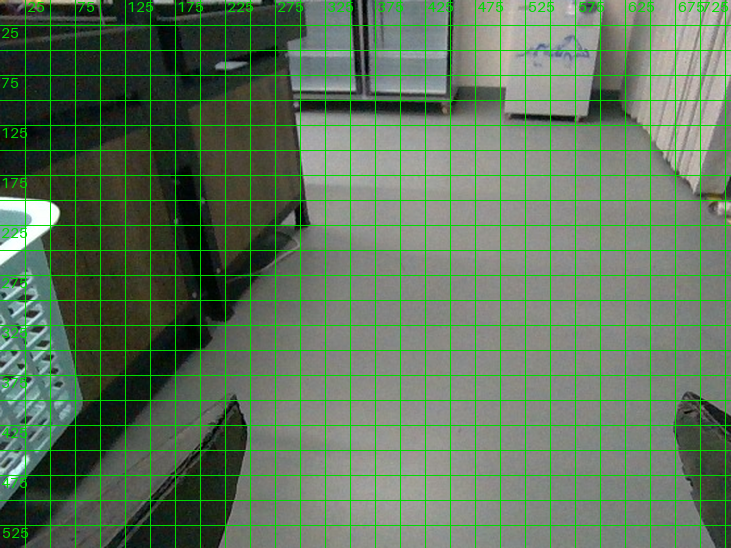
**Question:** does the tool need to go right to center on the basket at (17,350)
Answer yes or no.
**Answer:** no

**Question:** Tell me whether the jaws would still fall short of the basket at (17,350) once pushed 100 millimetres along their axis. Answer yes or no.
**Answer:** yes

